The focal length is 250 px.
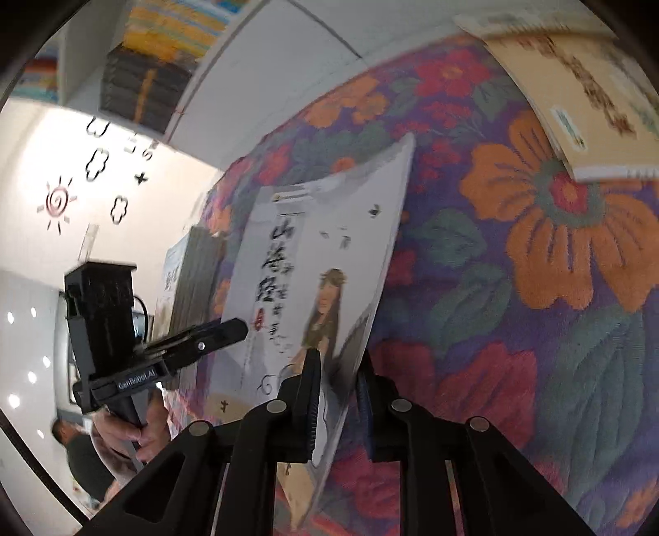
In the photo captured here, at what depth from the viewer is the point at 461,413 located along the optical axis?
90 mm

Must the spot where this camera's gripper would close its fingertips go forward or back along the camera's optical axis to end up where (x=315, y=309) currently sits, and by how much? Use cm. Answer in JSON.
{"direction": "forward", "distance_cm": 3.2}

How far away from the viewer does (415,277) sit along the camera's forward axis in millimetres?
123

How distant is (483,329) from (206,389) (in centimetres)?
29.0

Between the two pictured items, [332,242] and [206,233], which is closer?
[332,242]

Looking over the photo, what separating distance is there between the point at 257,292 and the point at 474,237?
172 mm

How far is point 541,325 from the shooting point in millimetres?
76

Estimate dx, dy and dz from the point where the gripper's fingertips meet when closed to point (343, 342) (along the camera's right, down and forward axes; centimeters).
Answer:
(0.5, -1.0, 0.4)

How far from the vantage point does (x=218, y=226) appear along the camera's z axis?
0.357 metres

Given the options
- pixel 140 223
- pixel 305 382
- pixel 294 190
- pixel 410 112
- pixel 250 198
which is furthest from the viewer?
pixel 140 223

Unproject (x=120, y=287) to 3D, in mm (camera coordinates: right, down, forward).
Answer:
(-205, -4, 184)

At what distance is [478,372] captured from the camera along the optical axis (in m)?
0.091

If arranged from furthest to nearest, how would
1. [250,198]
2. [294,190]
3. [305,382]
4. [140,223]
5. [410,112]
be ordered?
1. [140,223]
2. [250,198]
3. [294,190]
4. [410,112]
5. [305,382]

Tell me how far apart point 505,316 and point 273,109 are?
19.62 inches

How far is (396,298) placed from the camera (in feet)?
0.421

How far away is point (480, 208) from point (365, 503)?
6.61 inches

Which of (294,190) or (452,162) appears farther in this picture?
(294,190)

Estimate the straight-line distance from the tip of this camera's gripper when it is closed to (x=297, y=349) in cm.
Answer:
4.1

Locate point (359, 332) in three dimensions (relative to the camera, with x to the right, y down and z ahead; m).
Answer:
(0.013, 0.020, 0.125)

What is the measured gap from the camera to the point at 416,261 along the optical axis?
125mm

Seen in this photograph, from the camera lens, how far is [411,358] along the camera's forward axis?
11.4 cm

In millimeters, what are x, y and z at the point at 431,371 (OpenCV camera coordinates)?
(45, 36, 105)

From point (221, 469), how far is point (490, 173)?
173 millimetres

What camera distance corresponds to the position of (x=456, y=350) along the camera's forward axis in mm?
100

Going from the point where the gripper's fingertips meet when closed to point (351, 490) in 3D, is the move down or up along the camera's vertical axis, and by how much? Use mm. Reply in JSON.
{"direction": "down", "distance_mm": 77}

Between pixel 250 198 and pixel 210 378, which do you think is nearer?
pixel 210 378

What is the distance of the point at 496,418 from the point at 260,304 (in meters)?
0.184
